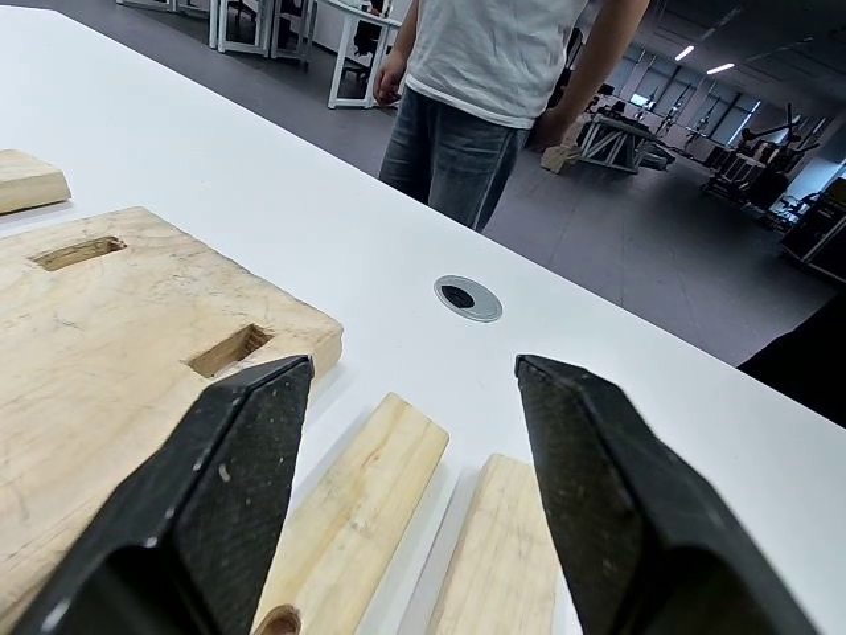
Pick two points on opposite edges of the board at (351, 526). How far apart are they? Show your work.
True span ≈ 3.4 cm
Endpoints: (303, 502), (394, 548)
Span in the image = √((394 − 303)² + (548 − 502)²) = 102 px
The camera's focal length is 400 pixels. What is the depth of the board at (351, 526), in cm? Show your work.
Depth = focal length × true span / span in the image = 400 × 3.4 / 102 = 13.3 cm
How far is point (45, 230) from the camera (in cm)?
18.7
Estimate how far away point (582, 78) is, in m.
0.852
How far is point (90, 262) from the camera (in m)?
0.180
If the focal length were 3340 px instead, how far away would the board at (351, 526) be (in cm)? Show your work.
Depth = focal length × true span / span in the image = 3340 × 3.4 / 102 = 111.3 cm
